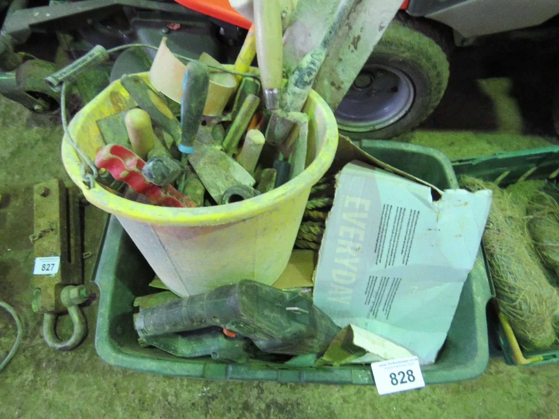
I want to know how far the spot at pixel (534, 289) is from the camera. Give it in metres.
0.75 metres
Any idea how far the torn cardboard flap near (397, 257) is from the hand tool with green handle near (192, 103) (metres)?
0.39 metres
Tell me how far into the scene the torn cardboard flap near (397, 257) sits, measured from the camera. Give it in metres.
0.69 metres
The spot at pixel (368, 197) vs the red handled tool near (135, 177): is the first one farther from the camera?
Yes
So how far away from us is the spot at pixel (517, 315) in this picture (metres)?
0.74 metres
